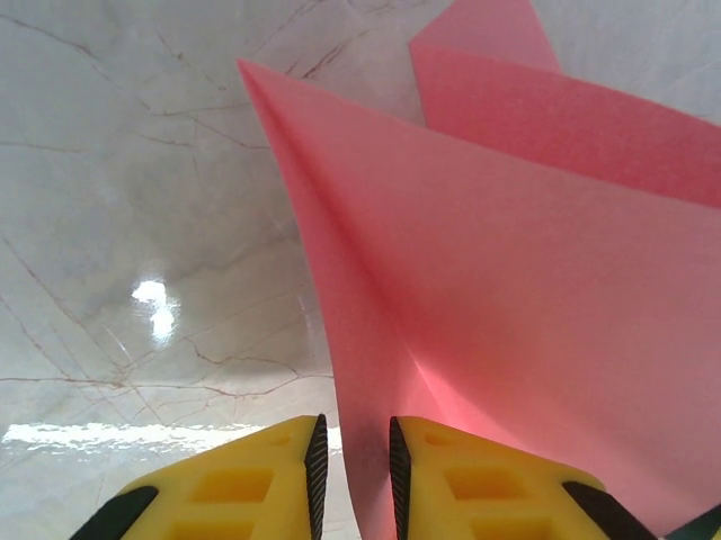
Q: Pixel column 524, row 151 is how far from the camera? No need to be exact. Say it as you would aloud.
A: Nine centimetres.
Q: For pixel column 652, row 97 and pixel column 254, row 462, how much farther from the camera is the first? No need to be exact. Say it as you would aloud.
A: Two centimetres.
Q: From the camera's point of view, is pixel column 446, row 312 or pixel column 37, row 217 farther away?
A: Pixel column 446, row 312.
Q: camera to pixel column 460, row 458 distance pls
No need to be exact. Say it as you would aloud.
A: Seven centimetres.
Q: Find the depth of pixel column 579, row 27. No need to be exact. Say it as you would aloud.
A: Eight centimetres.
